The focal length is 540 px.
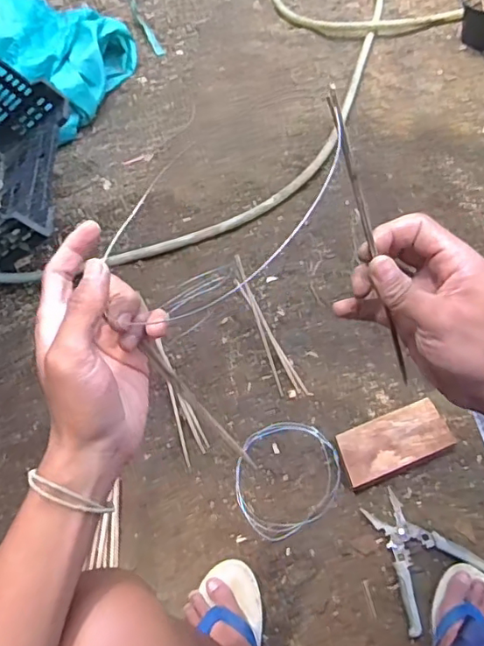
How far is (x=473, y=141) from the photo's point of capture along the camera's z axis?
4.039 ft

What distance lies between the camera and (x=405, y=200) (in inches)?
45.24

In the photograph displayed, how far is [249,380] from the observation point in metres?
0.967

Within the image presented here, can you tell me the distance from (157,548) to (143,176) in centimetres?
81.4

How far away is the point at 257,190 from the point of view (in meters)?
1.222

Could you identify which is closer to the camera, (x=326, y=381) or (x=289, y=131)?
(x=326, y=381)

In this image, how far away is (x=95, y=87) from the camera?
4.414ft

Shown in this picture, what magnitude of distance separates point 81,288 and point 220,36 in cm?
141.1

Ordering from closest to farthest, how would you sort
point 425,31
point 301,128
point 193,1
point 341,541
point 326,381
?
point 341,541 < point 326,381 < point 301,128 < point 425,31 < point 193,1

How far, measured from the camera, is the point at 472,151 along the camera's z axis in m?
1.218

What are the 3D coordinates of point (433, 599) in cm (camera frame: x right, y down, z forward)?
(27.5, 39.5, 75.5)

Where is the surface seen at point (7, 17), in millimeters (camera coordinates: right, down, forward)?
(-531, -692, 1286)

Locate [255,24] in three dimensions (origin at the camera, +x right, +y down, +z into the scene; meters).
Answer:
(0.038, -0.820, 1.531)

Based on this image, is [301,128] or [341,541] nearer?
[341,541]

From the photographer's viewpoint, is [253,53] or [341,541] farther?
[253,53]

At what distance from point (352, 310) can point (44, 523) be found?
250 mm

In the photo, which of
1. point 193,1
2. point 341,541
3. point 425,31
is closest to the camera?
point 341,541

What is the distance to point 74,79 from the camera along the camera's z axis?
1311 mm

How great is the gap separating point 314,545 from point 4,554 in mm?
586

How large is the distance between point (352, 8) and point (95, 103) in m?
0.785

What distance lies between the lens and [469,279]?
339 millimetres

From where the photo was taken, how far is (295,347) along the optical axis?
999 millimetres

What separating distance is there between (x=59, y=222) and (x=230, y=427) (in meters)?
0.615
